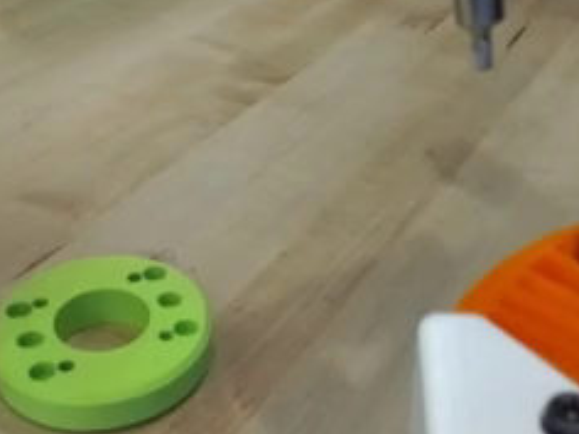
Q: how far the lime-green perforated disc at (x=99, y=339) from the point at (x=195, y=180)
A: approx. 0.127 meters
Q: Is the lime-green perforated disc at (x=99, y=339) set back farther from the camera than the point at (x=28, y=182)? Reply YES or NO.
A: NO
Q: Give me the depth of the point at (x=339, y=366).
A: approx. 0.380 meters
Q: Out of the point at (x=479, y=126) and the point at (x=496, y=359), which is closer in?
A: the point at (x=496, y=359)
Q: how far is it the point at (x=28, y=182) to the point at (x=479, y=126)
A: approx. 0.261 meters
Q: Check whether the distance from the camera to the point at (x=23, y=126) exceeds 0.26 meters. Reply YES or NO.
A: YES
Q: Say whether the point at (x=258, y=427) sits closer to the lens than the point at (x=195, y=180) does. Reply YES or NO.
A: YES
